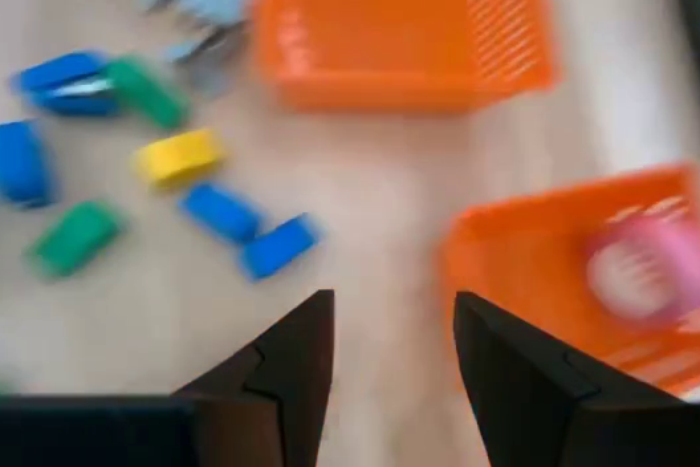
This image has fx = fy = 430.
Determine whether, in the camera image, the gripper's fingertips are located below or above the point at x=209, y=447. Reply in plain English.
The gripper's fingertips appear above the point at x=209, y=447 in the camera image.
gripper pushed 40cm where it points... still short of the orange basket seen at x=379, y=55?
nope
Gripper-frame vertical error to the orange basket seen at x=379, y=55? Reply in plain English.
Approximately 6.8cm up.
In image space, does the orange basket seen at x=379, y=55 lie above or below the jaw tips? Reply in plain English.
The orange basket seen at x=379, y=55 appears above the jaw tips in the image.
